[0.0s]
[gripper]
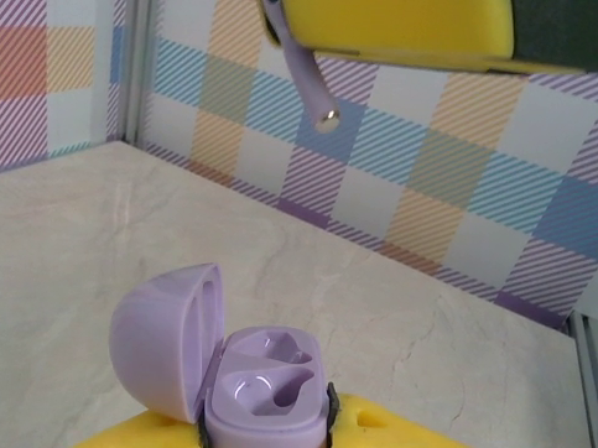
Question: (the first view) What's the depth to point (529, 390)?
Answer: 48.8 cm

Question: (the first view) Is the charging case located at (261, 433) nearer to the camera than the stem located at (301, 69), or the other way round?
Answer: the charging case

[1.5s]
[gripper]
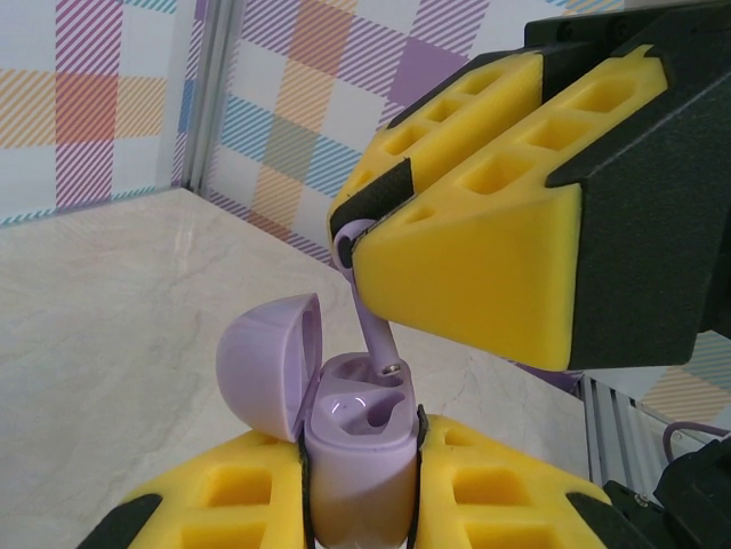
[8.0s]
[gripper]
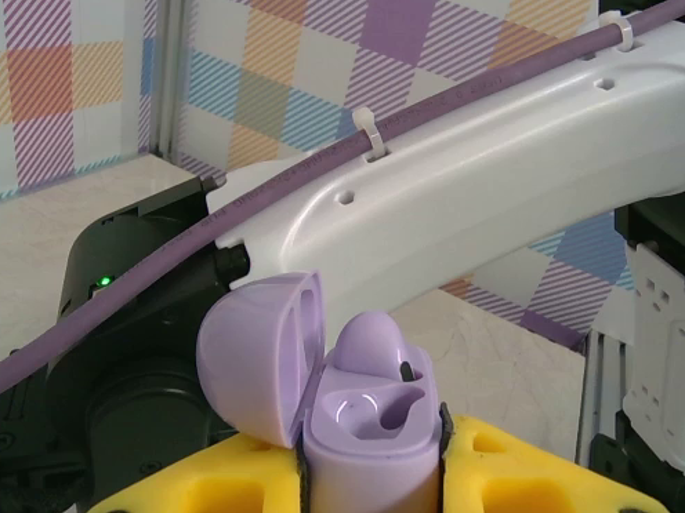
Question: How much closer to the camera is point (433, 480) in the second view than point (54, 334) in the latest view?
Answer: 8.8 cm

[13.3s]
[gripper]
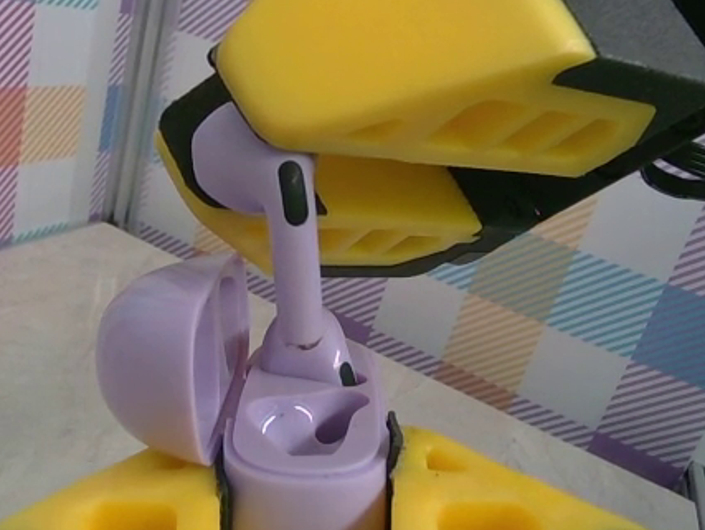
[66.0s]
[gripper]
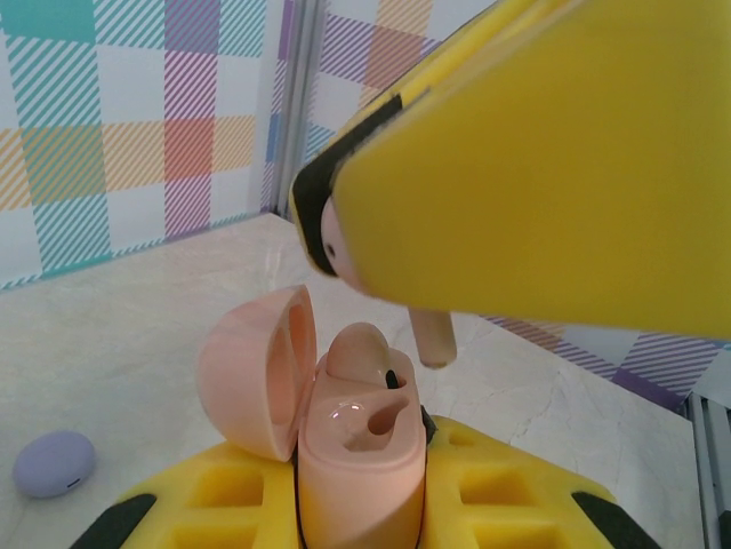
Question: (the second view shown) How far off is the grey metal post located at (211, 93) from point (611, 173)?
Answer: 78.5 cm

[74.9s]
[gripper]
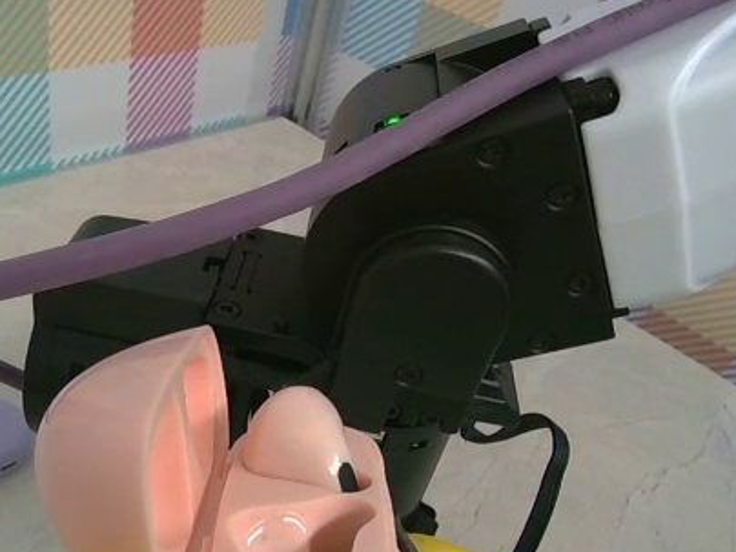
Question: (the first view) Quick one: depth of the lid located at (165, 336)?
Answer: 6.8 cm

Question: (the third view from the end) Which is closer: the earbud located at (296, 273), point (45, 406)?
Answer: the earbud located at (296, 273)

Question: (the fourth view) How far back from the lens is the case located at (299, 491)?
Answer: 6.9 cm

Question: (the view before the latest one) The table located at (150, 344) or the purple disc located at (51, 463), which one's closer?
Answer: the purple disc

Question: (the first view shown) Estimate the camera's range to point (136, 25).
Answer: 74.7 cm

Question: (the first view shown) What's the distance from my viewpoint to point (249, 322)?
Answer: 46.5 cm

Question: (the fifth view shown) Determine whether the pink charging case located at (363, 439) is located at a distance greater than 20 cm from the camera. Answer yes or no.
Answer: no

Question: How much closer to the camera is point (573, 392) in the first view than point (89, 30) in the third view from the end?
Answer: 20.6 cm

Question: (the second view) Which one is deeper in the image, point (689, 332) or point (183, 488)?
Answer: point (689, 332)

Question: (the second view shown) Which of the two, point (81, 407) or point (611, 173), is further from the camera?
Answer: point (81, 407)

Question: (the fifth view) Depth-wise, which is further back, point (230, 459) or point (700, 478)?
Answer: point (700, 478)

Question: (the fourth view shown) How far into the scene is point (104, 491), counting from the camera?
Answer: 6.8 cm

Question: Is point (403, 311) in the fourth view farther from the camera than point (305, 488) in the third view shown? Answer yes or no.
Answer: yes

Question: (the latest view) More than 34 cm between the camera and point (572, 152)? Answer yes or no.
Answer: no

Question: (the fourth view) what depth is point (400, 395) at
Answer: 64.1 cm

